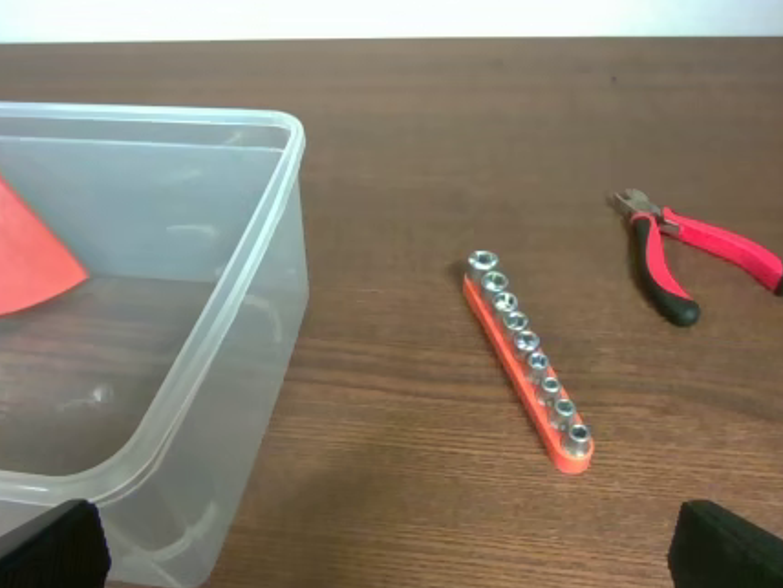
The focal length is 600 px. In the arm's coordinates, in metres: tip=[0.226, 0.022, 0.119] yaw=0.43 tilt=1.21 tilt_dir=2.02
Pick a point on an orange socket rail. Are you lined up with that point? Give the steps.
Orange socket rail: at (571, 464)
Spot straight below the gripper: below the picture
Gap right in the picture ≈ 0.071 m
Gap up in the picture ≈ 0.084 m
Picture right, in the arm's axes = (cos(yaw), sin(yaw)) = (cos(0.43), sin(0.43)) = (0.909, 0.417)
Picture up, in the arm's axes = (-sin(yaw), cos(yaw)) = (-0.417, 0.909)
Move = gap right × picture right + gap up × picture up = 0.071 × (0.909, 0.417) + 0.084 × (-0.417, 0.909) = (0.030, 0.106) m
Goal = tip + move = (0.226, 0.022) + (0.030, 0.106) = (0.256, 0.128) m
Distance to move = √(0.030² + 0.106²) = 0.110 m
Lined up (within 0.02 m)? 0.110 ≥ 0.02, so no
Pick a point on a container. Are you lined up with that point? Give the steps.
Container: at (96, 398)
Spot straight below the gripper: below the picture
Gap right in the picture ≈ -0.144 m
Gap up in the picture ≈ 0.127 m
Picture right, in the arm's axes = (cos(yaw), sin(yaw)) = (cos(0.43), sin(0.43)) = (0.909, 0.417)
Picture up, in the arm's axes = (-sin(yaw), cos(yaw)) = (-0.417, 0.909)
Move = gap right × picture right + gap up × picture up = -0.144 × (0.909, 0.417) + 0.127 × (-0.417, 0.909) = (-0.184, 0.055) m
Goal = tip + move = (0.226, 0.022) + (-0.184, 0.055) = (0.042, 0.077) m
Distance to move = √((-0.184)² + 0.055²) = 0.192 m
Lined up (within 0.02 m)? 0.192 ≥ 0.02, so no
